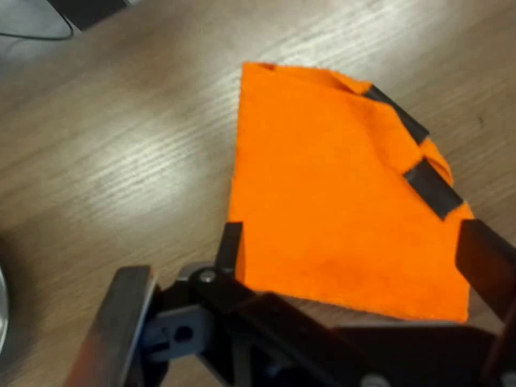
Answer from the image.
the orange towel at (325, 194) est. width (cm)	16.3
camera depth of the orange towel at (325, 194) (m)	0.271
